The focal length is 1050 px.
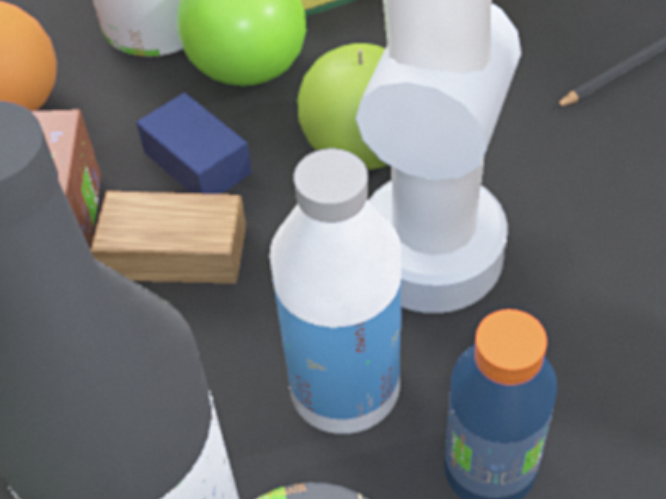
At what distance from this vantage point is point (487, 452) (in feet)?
1.580

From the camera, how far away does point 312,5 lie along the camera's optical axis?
75.8 cm

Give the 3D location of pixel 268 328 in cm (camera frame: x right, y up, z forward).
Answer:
(-3.5, -4.4, 60.3)

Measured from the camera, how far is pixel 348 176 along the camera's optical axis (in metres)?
0.441

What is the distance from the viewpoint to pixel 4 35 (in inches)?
25.90

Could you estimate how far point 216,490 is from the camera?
0.420m

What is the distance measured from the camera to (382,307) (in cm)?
48.2

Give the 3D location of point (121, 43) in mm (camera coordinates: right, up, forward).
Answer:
(-141, 140, 733)

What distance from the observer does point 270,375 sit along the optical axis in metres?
0.584

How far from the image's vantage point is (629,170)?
2.175 feet

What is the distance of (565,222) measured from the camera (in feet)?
2.097

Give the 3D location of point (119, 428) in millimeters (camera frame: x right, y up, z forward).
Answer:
(-67, -56, 346)
